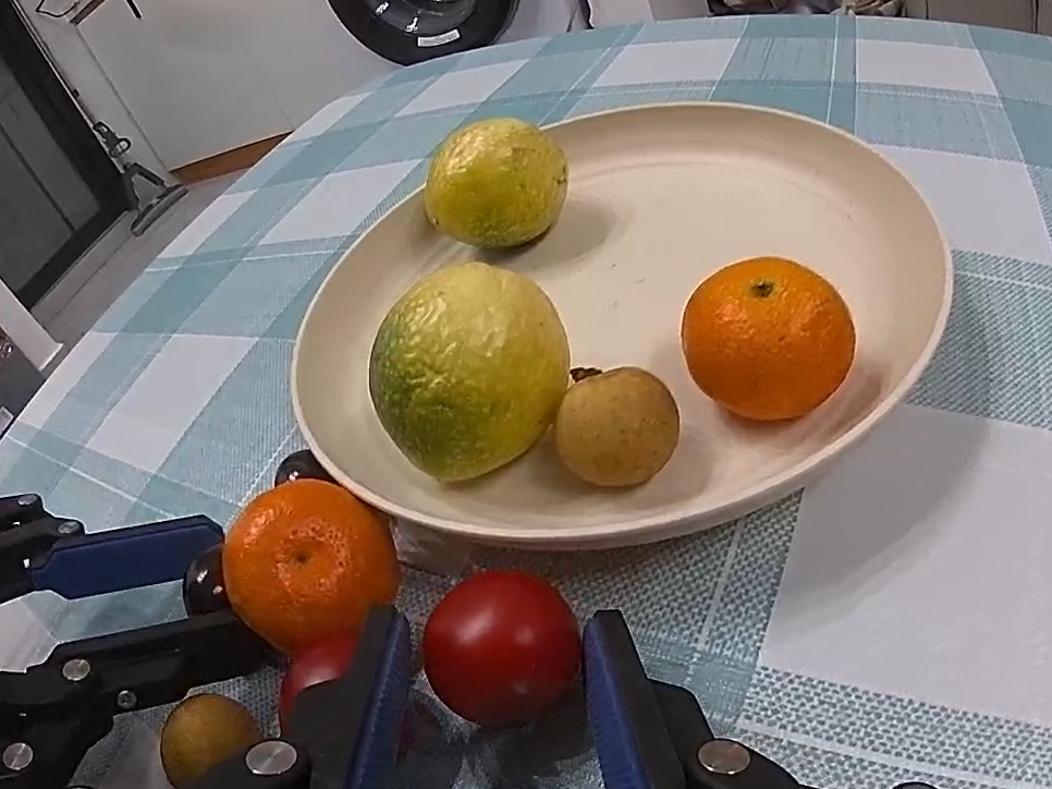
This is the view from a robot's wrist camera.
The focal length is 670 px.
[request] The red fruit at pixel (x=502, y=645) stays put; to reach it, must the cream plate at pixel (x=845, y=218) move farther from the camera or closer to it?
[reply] Closer
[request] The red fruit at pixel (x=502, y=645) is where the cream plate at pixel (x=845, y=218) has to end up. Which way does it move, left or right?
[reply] Left
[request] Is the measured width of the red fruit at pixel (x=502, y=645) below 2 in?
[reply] Yep
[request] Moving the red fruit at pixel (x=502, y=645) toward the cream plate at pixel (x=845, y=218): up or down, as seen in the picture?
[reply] Up
